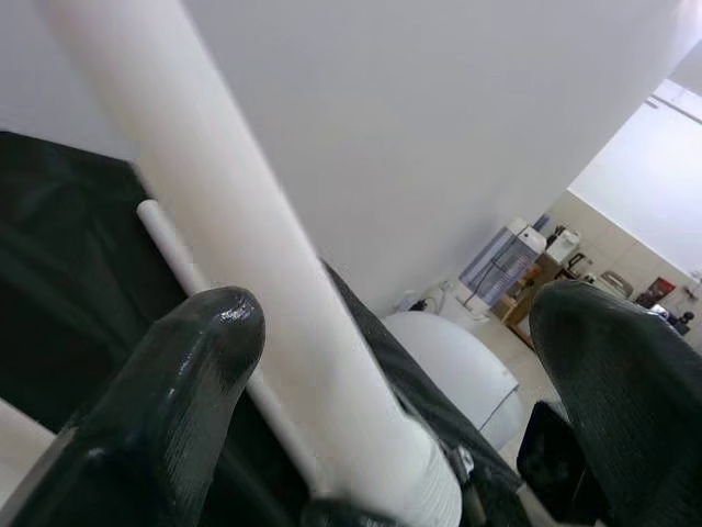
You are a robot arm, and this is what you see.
Q: What is the distance between the camera and the spot at 491,496?
A: The depth is 20.5 centimeters.
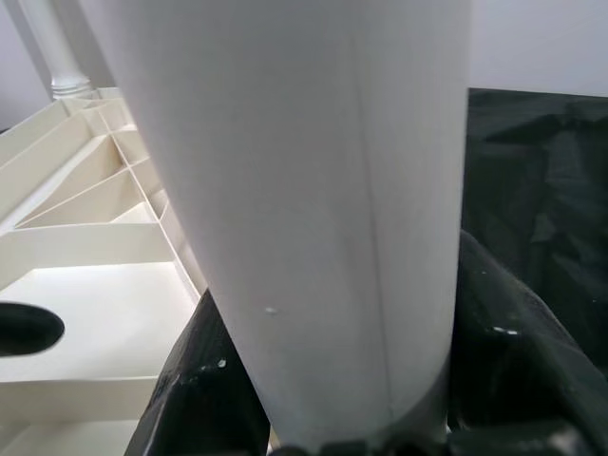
Q: What is the distance between the camera and the spot at 496,206?
A: The depth is 28.3 centimeters.
